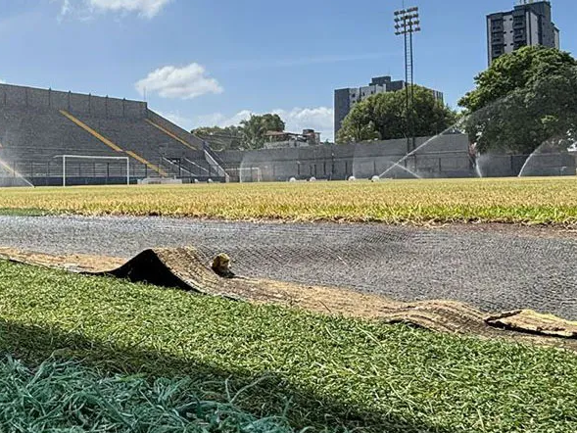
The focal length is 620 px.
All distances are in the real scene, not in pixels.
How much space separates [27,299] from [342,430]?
1333 mm

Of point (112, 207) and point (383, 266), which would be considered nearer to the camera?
point (383, 266)

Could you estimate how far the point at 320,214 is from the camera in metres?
6.37

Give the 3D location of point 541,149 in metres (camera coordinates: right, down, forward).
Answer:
(13.45, -3.97, 38.63)

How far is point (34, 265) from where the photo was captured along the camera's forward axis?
2.72m

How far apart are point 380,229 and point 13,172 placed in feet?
103

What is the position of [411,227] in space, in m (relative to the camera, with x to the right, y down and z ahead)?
(0.89, 0.07, 5.25)

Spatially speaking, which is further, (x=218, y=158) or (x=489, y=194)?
(x=218, y=158)

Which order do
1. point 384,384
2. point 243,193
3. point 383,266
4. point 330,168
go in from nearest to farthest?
1. point 384,384
2. point 383,266
3. point 243,193
4. point 330,168

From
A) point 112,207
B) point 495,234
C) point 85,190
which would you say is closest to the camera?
point 495,234

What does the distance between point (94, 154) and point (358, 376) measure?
3957 cm

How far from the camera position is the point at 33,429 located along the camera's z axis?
861 millimetres

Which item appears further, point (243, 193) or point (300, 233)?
point (243, 193)

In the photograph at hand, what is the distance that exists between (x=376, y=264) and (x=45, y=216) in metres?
4.75

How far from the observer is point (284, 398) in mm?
1161

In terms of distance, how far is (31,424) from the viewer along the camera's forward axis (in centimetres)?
88

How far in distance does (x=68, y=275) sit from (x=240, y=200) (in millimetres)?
7366

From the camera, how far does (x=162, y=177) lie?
129 ft

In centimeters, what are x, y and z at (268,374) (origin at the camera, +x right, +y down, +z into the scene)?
(-6, 32, 131)

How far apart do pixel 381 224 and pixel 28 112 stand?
136 feet

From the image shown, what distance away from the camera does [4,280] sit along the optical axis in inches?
90.8

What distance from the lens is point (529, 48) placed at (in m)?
42.1

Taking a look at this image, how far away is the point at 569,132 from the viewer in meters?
38.5
